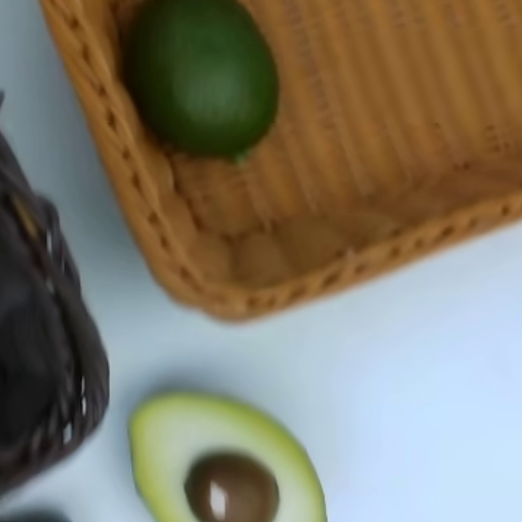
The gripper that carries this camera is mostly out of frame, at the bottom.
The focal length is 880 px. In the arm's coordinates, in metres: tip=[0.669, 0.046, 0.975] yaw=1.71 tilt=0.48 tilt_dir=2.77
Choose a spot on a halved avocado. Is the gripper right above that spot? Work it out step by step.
Halved avocado: at (228, 483)
Spot straight below the gripper: (111, 371)
Error right in the image ≈ 0.043 m
Error up in the image ≈ -0.042 m
Image right, in the arm's axes = (cos(yaw), sin(yaw)) = (cos(1.71), sin(1.71)) = (-0.139, 0.990)
Image up, in the arm's axes = (-sin(yaw), cos(yaw)) = (-0.990, -0.139)
Move = error right × image right + error up × image up = 0.043 × (-0.139, 0.990) + (-0.042) × (-0.990, -0.139) = (0.036, 0.048) m
Goal = tip + move = (0.669, 0.046) + (0.036, 0.048) = (0.705, 0.094) m
Length of the move = √(0.036² + 0.048²) = 0.060 m
Lined up (within 0.02 m)? 0.060 ≥ 0.02, so no
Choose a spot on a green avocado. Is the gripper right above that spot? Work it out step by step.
Green avocado: at (202, 69)
Spot straight below the gripper: (111, 371)
Error right in the image ≈ 0.030 m
Error up in the image ≈ 0.119 m
Image right, in the arm's axes = (cos(yaw), sin(yaw)) = (cos(1.71), sin(1.71)) = (-0.139, 0.990)
Image up, in the arm's axes = (-sin(yaw), cos(yaw)) = (-0.990, -0.139)
Move = error right × image right + error up × image up = 0.030 × (-0.139, 0.990) + 0.119 × (-0.990, -0.139) = (-0.122, 0.013) m
Goal = tip + move = (0.669, 0.046) + (-0.122, 0.013) = (0.547, 0.059) m
Length of the move = √((-0.122)² + 0.013²) = 0.123 m
Lined up (within 0.02 m)? 0.123 ≥ 0.02, so no
